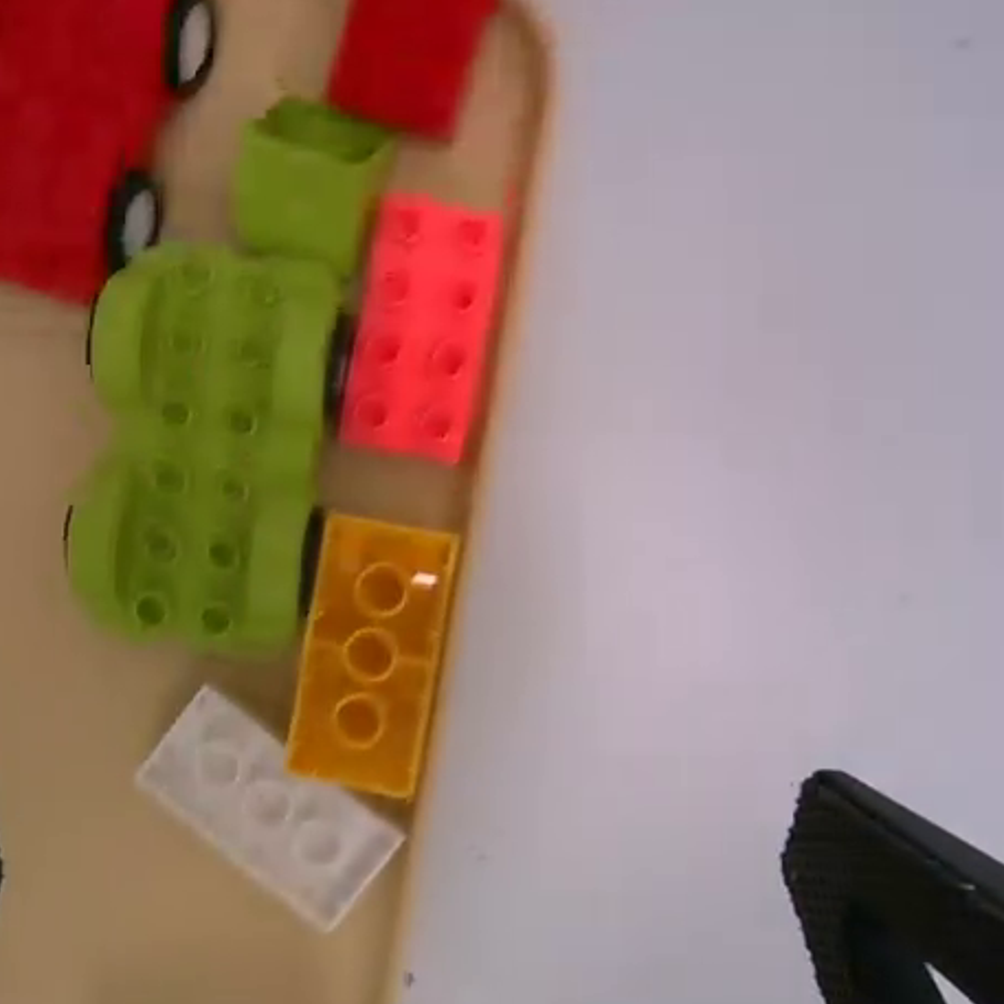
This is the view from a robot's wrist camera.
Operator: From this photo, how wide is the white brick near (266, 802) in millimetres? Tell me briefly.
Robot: The width of the white brick near (266, 802) is 28 mm.
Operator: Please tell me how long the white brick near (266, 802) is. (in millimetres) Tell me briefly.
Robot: A ruler laid along the white brick near (266, 802) would read about 65 mm.
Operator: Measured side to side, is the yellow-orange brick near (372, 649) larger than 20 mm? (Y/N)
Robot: Y
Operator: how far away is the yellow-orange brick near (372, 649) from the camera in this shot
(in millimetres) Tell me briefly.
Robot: The yellow-orange brick near (372, 649) appears at a camera distance of 204 mm.
